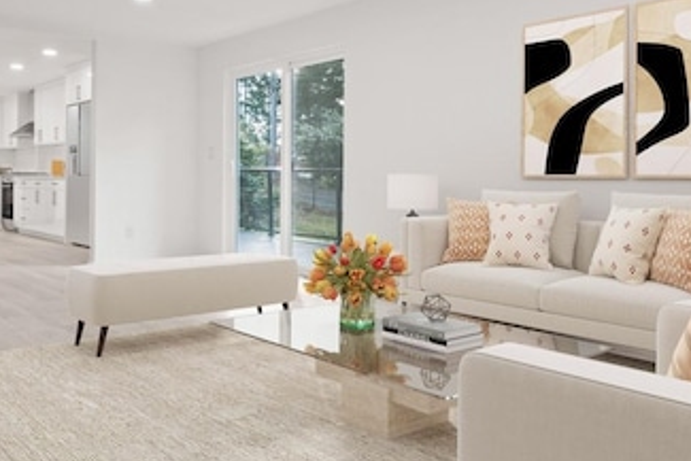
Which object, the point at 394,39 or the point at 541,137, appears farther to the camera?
the point at 394,39

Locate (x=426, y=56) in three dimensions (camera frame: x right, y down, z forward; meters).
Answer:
(0.60, -1.32, 5.08)

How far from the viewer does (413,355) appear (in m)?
2.67

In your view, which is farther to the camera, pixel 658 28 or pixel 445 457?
pixel 658 28

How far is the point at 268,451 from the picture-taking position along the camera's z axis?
244 centimetres

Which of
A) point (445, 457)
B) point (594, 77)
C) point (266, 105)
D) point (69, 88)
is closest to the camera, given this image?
point (445, 457)

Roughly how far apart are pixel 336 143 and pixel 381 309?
274cm

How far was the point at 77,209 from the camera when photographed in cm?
838

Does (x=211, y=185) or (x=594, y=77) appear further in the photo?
(x=211, y=185)

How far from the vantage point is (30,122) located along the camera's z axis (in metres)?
10.9

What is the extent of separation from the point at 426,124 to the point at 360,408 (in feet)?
9.50

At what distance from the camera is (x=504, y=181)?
4650mm

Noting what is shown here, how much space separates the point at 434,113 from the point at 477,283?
165cm

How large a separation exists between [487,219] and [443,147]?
37.7 inches

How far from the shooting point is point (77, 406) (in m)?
2.80

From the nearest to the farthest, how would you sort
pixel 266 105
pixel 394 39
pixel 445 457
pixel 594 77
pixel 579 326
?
pixel 445 457 < pixel 579 326 < pixel 594 77 < pixel 394 39 < pixel 266 105

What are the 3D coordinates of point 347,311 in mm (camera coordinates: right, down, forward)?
(0, 335, 2927)

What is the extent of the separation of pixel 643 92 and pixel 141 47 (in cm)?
515

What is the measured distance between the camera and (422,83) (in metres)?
5.12

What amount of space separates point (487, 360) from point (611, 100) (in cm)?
330

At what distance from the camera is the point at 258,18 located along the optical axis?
6.18m

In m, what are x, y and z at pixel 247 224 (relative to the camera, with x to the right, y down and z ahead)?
(-1.06, -0.08, 7.20)

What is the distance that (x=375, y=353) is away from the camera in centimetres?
269
